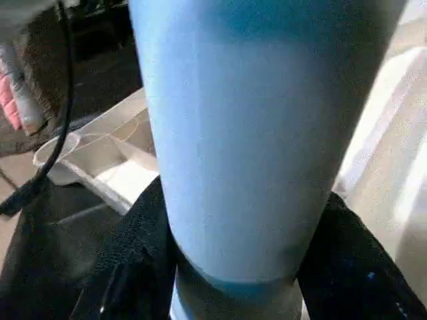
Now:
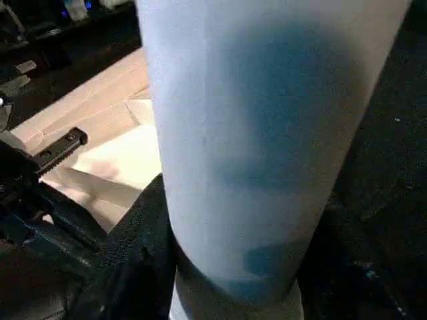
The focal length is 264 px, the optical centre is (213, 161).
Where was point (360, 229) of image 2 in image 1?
on the gripper
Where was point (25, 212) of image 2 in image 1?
hidden
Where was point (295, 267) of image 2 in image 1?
on the gripper
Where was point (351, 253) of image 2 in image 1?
on the gripper
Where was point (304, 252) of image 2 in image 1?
on the gripper
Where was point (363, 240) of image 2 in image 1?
on the gripper
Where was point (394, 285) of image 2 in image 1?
on the gripper
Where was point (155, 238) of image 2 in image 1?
on the gripper
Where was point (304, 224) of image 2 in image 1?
on the gripper
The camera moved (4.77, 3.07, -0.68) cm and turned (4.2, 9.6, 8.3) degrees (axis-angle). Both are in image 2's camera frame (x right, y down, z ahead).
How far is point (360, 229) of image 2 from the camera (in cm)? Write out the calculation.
Match in image 1: it moves with the camera, so can't triangulate
Estimated depth ≈ 6.9 cm
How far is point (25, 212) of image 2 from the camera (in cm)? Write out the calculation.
Match in image 1: hidden, so can't triangulate
Estimated depth ≈ 17.7 cm
